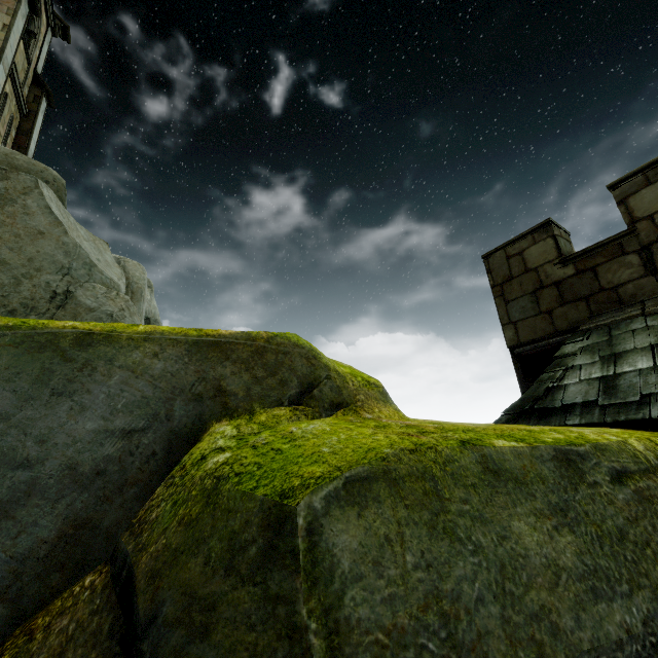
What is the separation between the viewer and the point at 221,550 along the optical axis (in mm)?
1244

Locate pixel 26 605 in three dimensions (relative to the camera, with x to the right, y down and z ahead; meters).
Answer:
(-1.58, 1.44, 1.71)

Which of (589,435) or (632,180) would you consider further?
(632,180)

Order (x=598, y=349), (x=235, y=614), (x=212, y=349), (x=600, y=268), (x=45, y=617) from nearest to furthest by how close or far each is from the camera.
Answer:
(x=235, y=614) → (x=45, y=617) → (x=212, y=349) → (x=598, y=349) → (x=600, y=268)

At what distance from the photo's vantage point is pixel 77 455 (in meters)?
2.01

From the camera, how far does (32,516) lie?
72.6 inches

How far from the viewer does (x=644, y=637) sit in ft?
4.16

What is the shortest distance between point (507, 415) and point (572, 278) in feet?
8.25

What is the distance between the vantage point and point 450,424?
2355 millimetres

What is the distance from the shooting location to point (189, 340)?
8.44 feet

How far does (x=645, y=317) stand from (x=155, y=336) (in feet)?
18.9

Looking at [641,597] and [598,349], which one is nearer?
[641,597]

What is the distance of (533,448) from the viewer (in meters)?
1.72

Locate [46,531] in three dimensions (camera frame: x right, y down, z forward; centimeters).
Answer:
(-158, 113, 184)

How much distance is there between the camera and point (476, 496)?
4.86 feet

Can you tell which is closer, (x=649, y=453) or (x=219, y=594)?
(x=219, y=594)

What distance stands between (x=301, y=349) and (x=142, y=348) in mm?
1228

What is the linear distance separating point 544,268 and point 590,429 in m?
4.22

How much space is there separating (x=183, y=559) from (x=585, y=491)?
1.84m

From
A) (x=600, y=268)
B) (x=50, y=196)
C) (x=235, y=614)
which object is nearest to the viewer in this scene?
(x=235, y=614)

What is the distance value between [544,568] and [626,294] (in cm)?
498

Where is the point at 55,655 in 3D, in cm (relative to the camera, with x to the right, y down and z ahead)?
(-114, 135, 136)

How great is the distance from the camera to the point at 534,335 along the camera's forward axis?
5.71 metres
